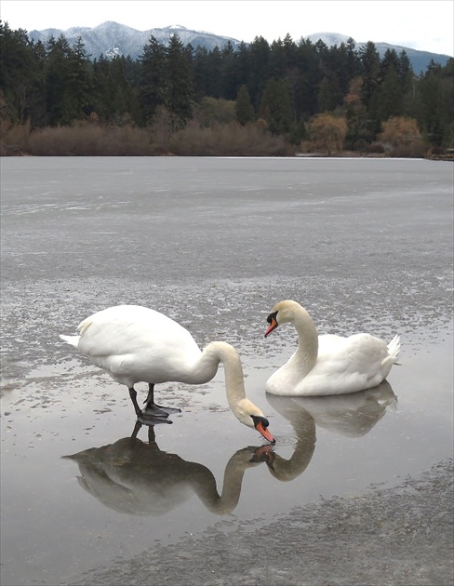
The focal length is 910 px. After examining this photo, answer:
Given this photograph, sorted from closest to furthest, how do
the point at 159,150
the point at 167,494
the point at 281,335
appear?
the point at 167,494, the point at 281,335, the point at 159,150

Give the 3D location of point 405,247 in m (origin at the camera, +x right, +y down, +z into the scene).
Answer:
(2.41, -0.61, 12.36)

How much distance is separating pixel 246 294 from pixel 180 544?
5.28 m

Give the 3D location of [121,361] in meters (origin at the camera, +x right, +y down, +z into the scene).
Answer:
(-0.56, 0.37, 4.88)

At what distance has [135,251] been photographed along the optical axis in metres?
11.9

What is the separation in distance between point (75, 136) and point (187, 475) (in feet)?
214

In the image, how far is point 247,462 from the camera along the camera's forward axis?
434 cm

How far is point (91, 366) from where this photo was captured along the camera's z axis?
6.03 metres

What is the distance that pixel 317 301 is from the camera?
8211 millimetres

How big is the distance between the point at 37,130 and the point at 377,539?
7153 cm

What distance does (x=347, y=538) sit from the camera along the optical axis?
11.7 ft

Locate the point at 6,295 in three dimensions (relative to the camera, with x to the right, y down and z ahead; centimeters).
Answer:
(-203, 2, 841)

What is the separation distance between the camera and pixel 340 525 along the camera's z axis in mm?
3666

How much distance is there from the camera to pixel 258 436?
472cm

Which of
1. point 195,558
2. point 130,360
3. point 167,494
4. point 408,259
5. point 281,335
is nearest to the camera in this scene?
point 195,558

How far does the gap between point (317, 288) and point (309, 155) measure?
237 feet

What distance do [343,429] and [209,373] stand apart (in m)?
0.81

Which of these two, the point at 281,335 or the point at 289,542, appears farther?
the point at 281,335

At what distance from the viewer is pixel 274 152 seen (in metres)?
74.8

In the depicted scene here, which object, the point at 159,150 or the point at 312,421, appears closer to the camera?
the point at 312,421

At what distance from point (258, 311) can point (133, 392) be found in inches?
116

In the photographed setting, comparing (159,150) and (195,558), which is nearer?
(195,558)

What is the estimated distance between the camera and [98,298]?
8344 millimetres
